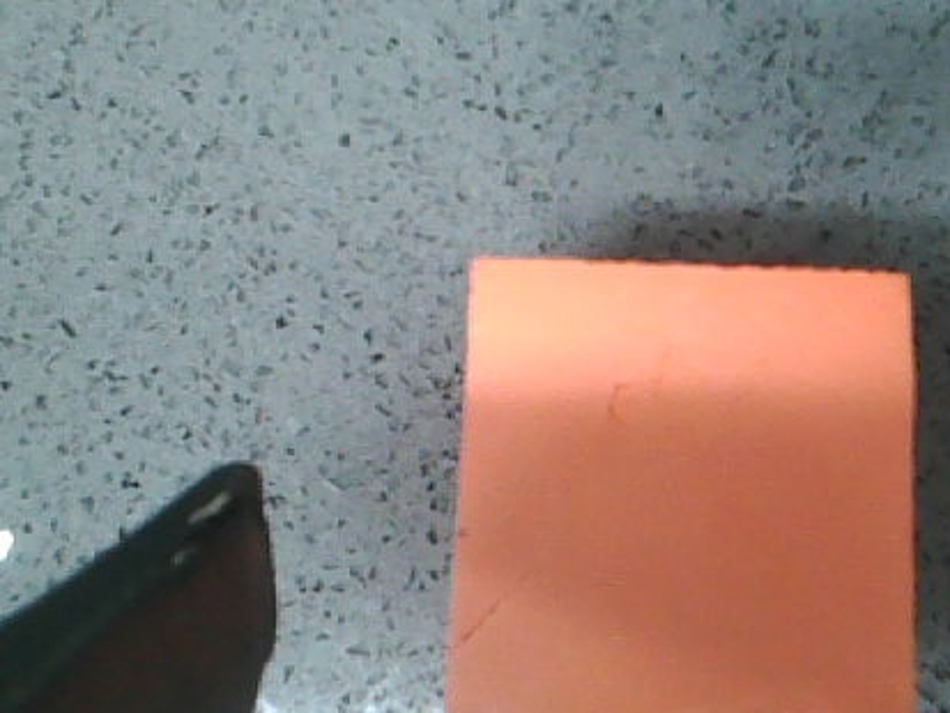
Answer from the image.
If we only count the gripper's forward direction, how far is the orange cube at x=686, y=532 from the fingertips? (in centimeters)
Roughly 2.6 centimeters.
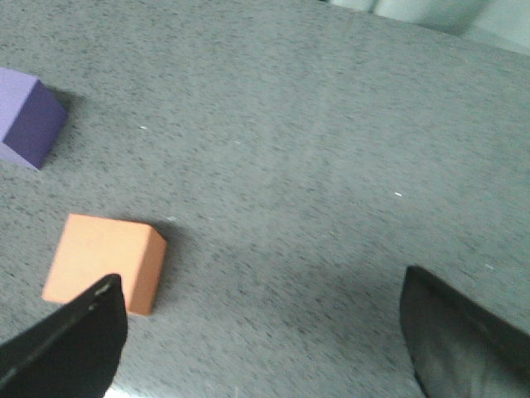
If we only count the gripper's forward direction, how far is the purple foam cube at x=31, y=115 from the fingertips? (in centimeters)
Roughly 23.5 centimeters.
